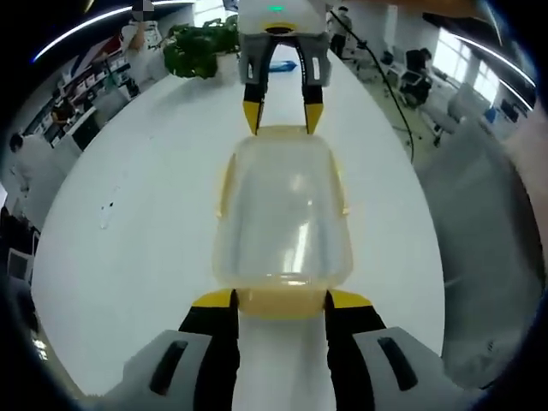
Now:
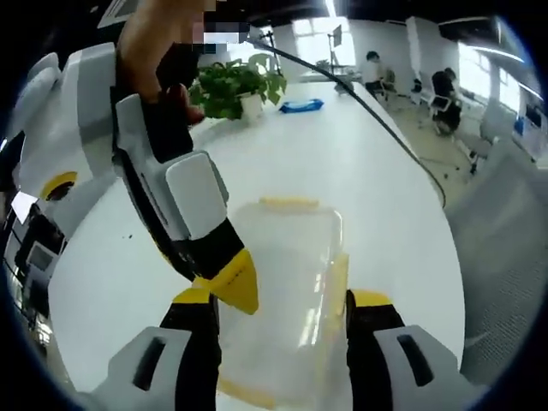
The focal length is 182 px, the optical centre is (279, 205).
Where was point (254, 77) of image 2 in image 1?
[233, 36]
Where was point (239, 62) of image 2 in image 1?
[216, 22]
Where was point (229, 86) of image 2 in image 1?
[207, 44]
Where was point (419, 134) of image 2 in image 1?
[386, 102]
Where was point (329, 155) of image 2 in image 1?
hidden
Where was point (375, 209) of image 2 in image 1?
[354, 159]
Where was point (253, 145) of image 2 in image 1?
[229, 101]
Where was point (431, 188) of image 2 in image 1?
[400, 148]
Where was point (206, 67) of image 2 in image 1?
[182, 26]
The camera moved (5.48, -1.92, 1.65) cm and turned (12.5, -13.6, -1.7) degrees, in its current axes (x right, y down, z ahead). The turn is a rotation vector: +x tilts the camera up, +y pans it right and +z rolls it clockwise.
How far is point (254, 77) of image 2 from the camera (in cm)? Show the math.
In image 1: (233, 36)
Lens distortion: too large to triangulate
Depth ≈ 52.1 cm
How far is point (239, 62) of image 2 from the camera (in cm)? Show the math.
In image 1: (216, 22)
Lens distortion: too large to triangulate
Depth ≈ 50.3 cm
